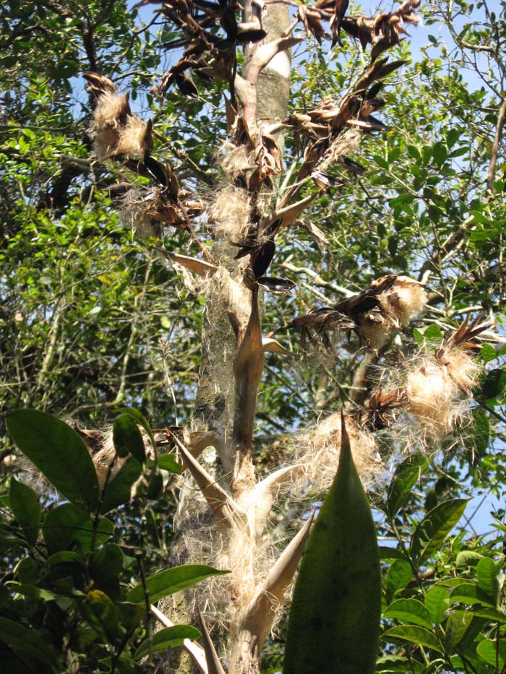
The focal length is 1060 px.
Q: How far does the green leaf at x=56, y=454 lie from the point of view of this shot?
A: 101.6 centimetres
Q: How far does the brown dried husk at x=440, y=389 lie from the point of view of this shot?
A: 123.9 centimetres
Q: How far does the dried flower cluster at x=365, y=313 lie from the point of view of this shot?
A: 130.1 centimetres
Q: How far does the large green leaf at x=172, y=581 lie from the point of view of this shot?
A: 100.0 centimetres
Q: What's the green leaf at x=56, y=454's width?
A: 5.0 centimetres
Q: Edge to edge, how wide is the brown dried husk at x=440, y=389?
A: 10.7 centimetres
